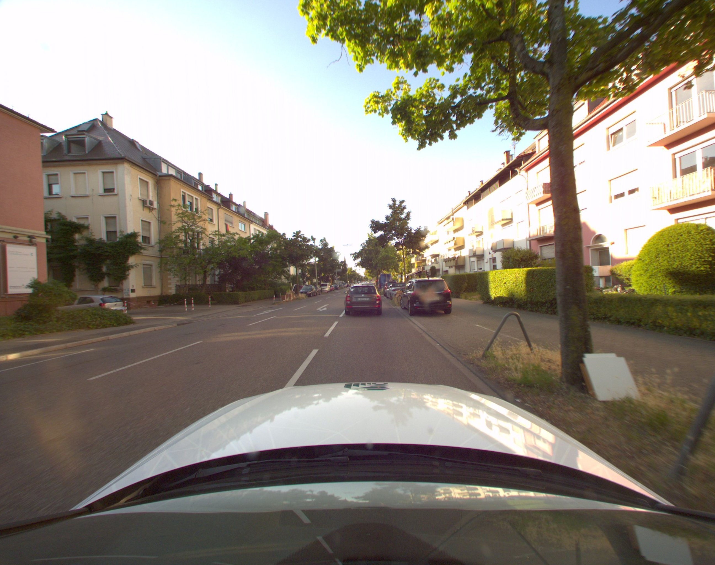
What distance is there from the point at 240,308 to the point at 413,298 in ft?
48.3

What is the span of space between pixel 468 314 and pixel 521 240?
17.3 meters

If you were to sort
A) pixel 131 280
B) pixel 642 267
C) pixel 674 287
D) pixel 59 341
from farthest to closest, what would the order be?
1. pixel 131 280
2. pixel 642 267
3. pixel 674 287
4. pixel 59 341

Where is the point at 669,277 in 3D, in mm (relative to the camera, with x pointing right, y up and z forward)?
(11641, 114, 10142)

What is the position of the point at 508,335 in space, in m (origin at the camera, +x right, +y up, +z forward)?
(3.70, -1.37, 6.80)

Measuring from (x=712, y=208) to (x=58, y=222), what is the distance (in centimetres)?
3995

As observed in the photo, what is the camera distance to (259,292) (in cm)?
2834

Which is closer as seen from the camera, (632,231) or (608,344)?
(608,344)

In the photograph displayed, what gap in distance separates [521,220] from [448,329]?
69.1ft

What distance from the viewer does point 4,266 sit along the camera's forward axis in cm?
1395

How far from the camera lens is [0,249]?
45.5ft

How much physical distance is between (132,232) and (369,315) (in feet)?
71.1

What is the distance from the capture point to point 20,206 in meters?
14.8

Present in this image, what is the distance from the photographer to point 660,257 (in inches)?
410

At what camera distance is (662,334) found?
6011mm

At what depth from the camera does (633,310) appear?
6934 mm

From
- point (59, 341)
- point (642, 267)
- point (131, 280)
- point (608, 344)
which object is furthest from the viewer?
point (131, 280)

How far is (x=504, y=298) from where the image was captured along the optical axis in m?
12.3

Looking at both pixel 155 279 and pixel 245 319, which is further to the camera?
pixel 155 279

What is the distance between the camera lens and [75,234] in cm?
2135

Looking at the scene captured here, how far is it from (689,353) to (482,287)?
10.00 m

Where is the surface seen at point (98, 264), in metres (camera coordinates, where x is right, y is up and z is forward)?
(-21.00, 1.27, 21.27)

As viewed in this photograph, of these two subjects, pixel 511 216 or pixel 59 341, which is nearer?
pixel 59 341
